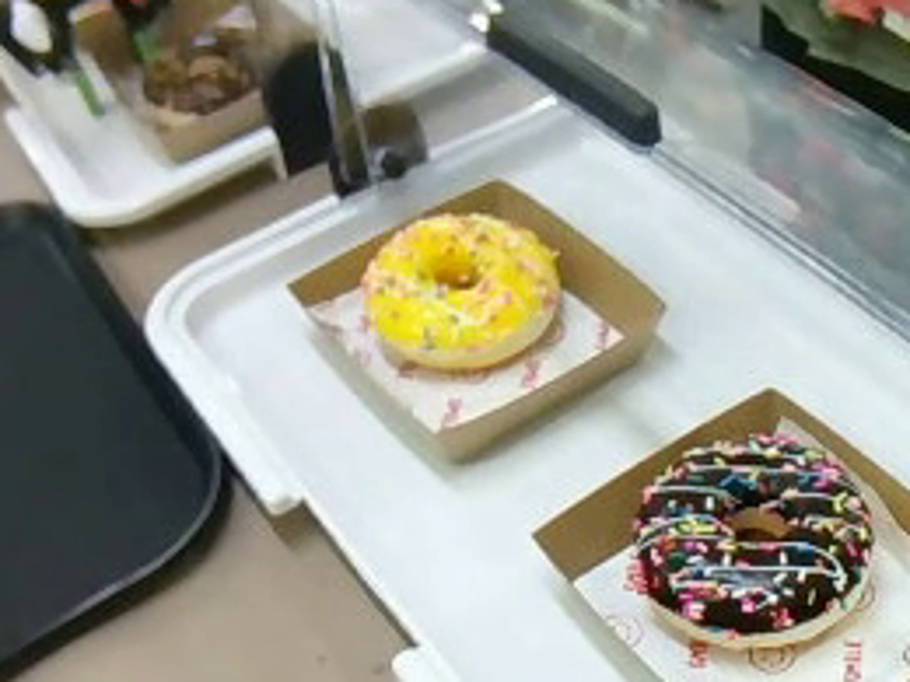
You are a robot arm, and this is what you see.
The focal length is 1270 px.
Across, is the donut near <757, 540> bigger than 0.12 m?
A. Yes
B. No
B.
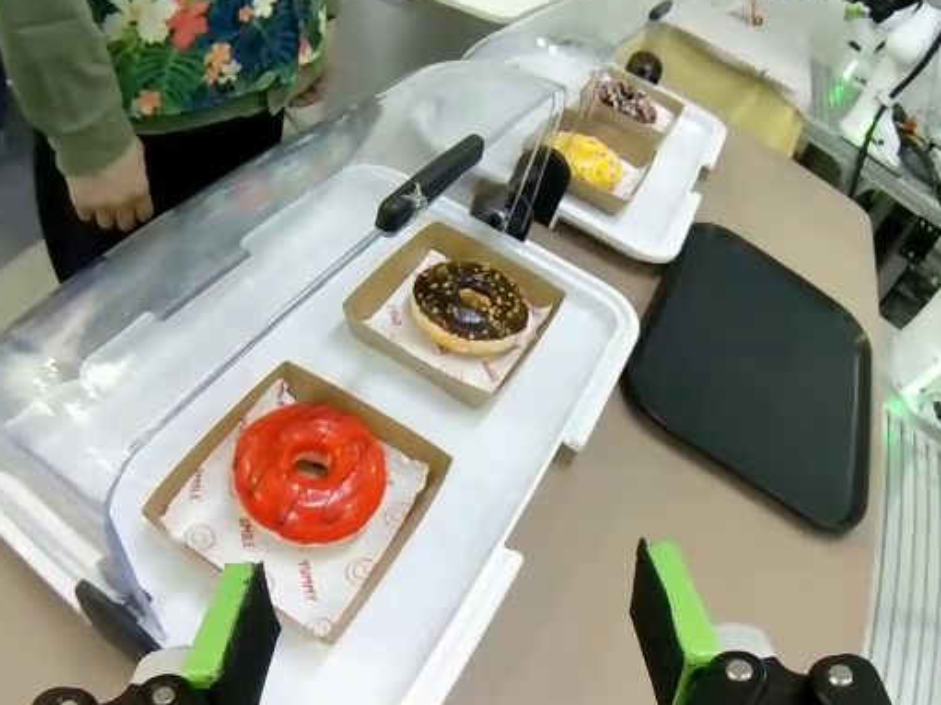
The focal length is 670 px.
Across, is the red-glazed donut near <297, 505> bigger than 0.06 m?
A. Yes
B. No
A.
